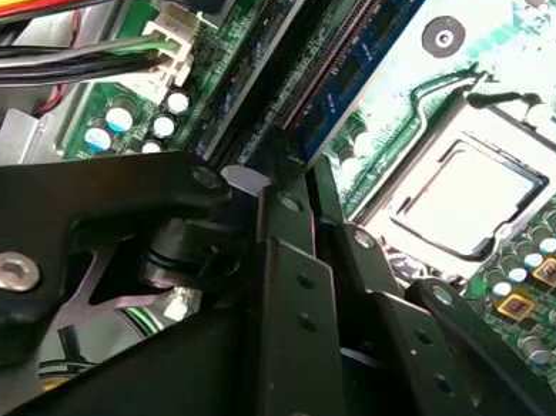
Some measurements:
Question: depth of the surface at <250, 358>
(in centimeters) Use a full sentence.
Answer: The distance between the lens and the surface at <250, 358> is 7.7 centimeters.

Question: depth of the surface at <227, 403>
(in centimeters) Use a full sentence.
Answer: The distance between the lens and the surface at <227, 403> is 7.2 centimeters.

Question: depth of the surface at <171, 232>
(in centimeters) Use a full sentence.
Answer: The distance between the lens and the surface at <171, 232> is 10.6 centimeters.

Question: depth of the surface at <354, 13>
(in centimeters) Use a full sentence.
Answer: The distance between the lens and the surface at <354, 13> is 15.1 centimeters.

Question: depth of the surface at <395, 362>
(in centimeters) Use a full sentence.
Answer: The distance between the lens and the surface at <395, 362> is 8.8 centimeters.

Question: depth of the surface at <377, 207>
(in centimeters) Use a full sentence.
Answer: The distance between the lens and the surface at <377, 207> is 18.4 centimeters.

